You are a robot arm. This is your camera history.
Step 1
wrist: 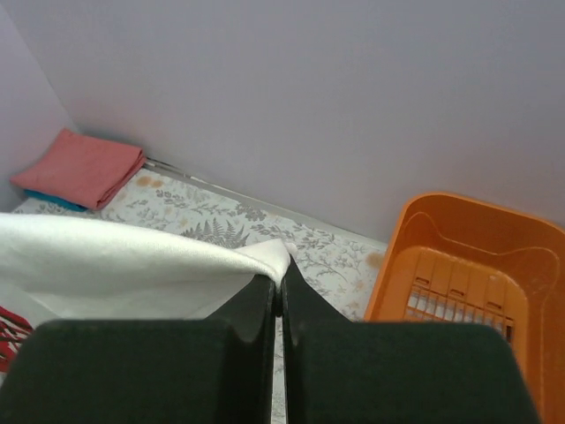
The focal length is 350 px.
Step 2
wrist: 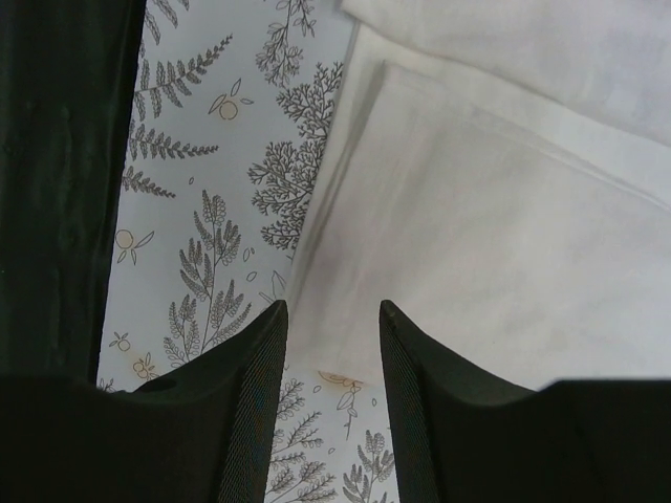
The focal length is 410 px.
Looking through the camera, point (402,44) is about 16 cm away.
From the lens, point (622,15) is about 16 cm away.
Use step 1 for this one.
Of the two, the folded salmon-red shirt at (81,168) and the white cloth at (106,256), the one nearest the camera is the white cloth.
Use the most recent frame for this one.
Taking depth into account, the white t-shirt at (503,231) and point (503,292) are 3 cm apart.
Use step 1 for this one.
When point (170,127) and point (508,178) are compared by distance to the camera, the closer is point (508,178).
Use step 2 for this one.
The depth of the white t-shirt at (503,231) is 19 cm.
